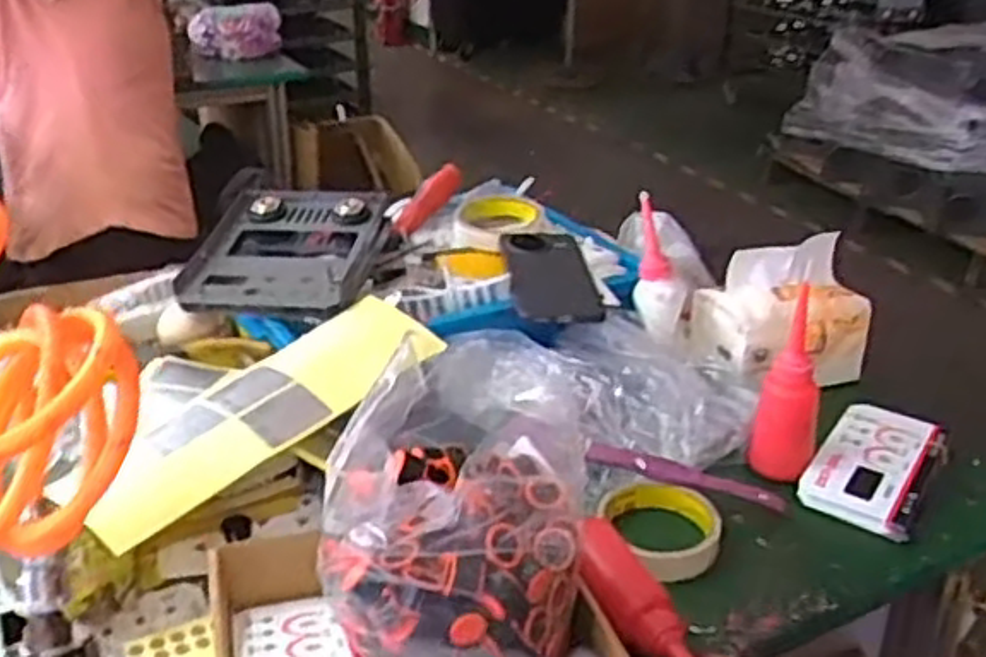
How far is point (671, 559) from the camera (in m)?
0.70
